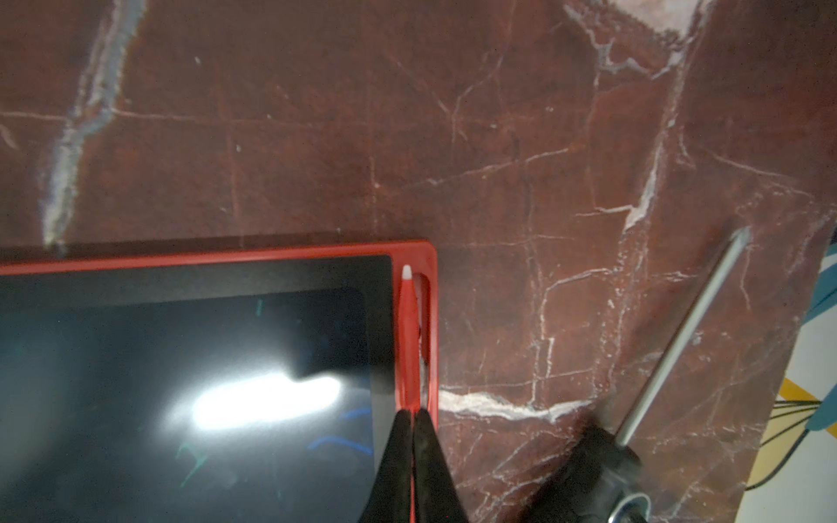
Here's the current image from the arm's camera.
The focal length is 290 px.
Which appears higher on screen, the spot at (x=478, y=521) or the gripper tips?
the gripper tips
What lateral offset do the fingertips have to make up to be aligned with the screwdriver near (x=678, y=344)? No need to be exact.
11 centimeters to the right
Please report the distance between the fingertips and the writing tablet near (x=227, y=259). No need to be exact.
around 7 centimeters
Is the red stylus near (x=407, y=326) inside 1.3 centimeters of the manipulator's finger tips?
no
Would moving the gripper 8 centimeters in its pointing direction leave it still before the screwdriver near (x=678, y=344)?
no
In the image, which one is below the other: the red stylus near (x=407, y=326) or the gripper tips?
the gripper tips
